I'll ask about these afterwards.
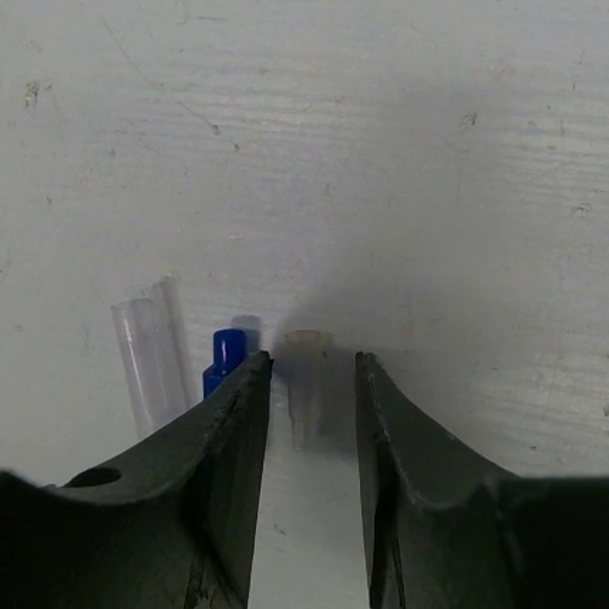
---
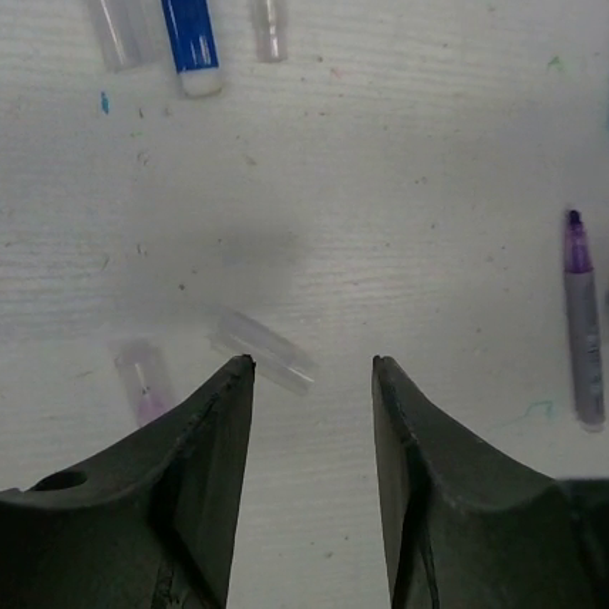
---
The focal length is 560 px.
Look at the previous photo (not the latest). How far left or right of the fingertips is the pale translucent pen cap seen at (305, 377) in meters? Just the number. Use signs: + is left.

+0.003

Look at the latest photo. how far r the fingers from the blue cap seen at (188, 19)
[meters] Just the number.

0.105

